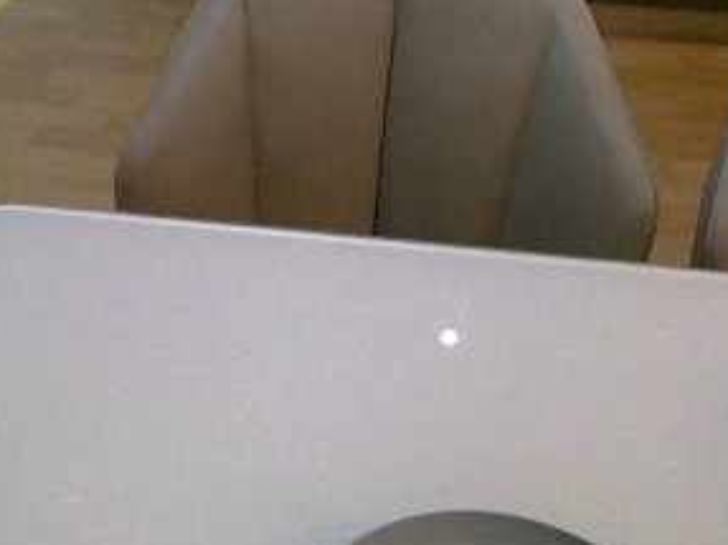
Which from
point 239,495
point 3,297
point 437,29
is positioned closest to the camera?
point 239,495

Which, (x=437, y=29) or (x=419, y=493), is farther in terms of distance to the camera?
(x=437, y=29)

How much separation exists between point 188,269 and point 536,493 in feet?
1.042

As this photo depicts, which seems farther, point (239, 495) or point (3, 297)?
point (3, 297)

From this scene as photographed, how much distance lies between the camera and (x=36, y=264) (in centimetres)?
75.3

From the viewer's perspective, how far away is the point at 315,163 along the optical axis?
93.7cm

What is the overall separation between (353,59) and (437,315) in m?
0.283

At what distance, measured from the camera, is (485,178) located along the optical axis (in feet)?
3.042

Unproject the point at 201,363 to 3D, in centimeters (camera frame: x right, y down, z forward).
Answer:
(-10.9, 6.0, 67.2)

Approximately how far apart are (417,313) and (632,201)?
24.1 centimetres

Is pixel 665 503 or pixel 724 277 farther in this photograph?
pixel 724 277

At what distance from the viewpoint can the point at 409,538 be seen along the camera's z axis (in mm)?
534

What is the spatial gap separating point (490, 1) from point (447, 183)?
0.550 feet

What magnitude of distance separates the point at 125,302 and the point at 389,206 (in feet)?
1.049

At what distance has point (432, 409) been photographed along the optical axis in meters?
0.649

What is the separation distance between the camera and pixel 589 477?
60.3 cm

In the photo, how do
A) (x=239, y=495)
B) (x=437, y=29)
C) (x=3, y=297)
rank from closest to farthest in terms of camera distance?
(x=239, y=495)
(x=3, y=297)
(x=437, y=29)

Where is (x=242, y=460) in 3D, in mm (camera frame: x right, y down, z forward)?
(-72, 109, 596)

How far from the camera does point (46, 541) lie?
1.742 ft

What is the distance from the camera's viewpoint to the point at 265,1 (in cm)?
88.5

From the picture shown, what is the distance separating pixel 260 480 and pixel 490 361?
0.632ft

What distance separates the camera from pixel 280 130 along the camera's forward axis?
92.4cm

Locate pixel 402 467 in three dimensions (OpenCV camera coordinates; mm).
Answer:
(21, 113, 600)
